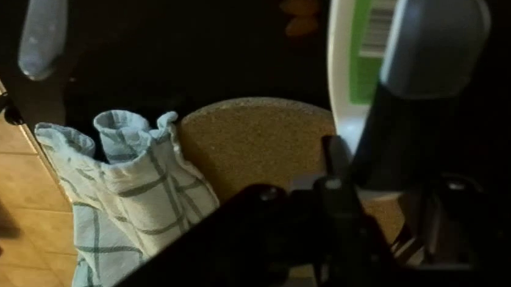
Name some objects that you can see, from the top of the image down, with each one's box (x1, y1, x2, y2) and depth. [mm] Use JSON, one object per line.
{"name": "brown almond", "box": [285, 16, 318, 37], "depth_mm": 235}
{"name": "round cork trivet", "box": [179, 97, 403, 241], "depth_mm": 286}

